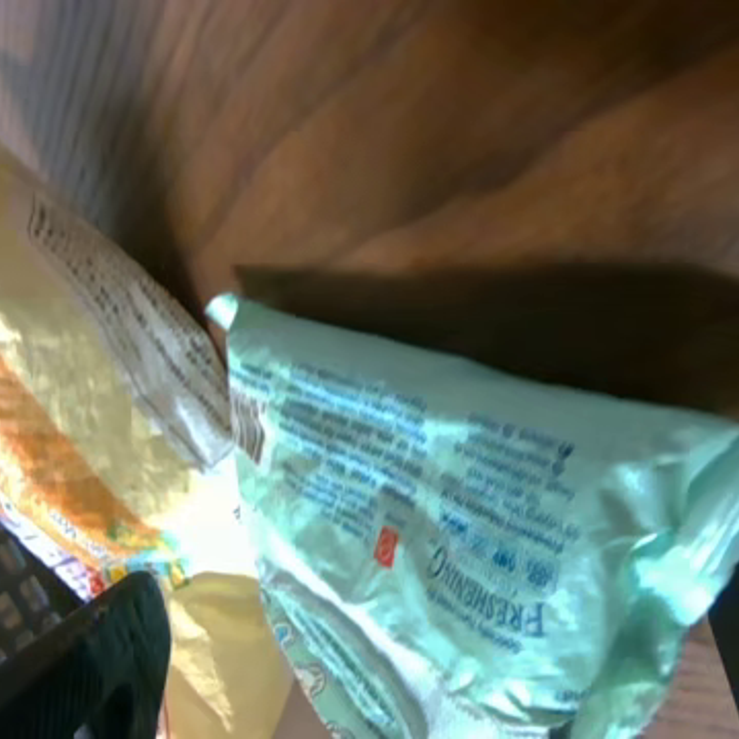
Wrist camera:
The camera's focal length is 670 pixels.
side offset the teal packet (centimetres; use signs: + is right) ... 1.0
